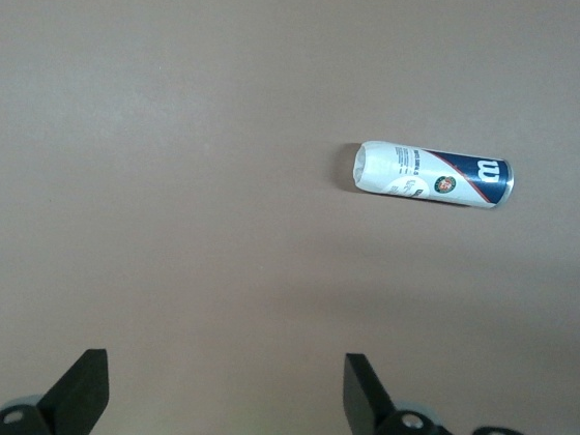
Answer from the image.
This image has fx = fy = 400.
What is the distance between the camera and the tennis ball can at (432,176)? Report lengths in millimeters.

568 millimeters

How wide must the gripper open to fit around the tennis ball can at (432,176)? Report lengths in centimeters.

7.0 centimeters

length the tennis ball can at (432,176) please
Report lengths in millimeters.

225 millimeters

